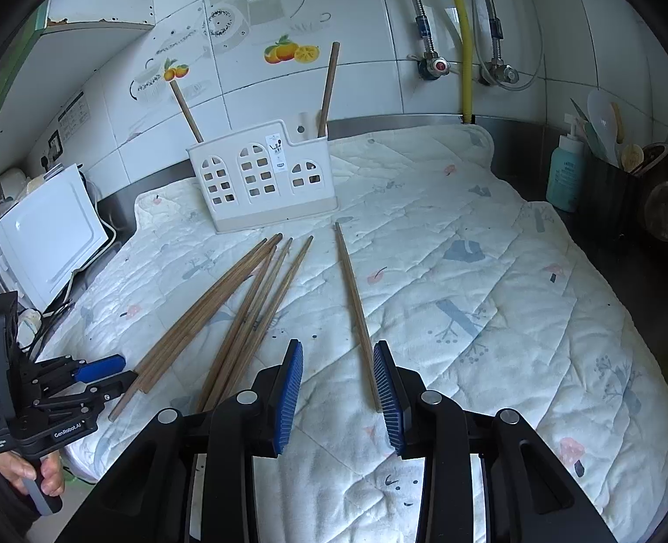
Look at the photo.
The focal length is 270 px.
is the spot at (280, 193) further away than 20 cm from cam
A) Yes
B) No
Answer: A
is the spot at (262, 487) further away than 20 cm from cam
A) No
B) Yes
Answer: A
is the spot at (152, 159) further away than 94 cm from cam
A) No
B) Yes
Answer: A
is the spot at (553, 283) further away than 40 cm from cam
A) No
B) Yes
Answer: A
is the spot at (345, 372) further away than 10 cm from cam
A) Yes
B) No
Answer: A
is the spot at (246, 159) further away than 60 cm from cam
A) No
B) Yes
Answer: A
